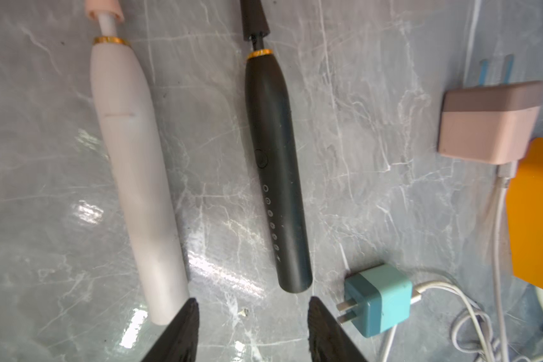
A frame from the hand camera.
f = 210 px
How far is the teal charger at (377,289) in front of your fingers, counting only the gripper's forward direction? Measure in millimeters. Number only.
52

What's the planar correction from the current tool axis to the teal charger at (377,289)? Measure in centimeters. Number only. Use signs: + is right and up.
[9.5, -5.3]

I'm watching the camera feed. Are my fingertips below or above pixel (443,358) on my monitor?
above

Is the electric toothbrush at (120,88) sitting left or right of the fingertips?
left

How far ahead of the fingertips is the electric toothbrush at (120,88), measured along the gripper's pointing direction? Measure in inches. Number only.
1.4

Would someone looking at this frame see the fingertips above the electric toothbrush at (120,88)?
no

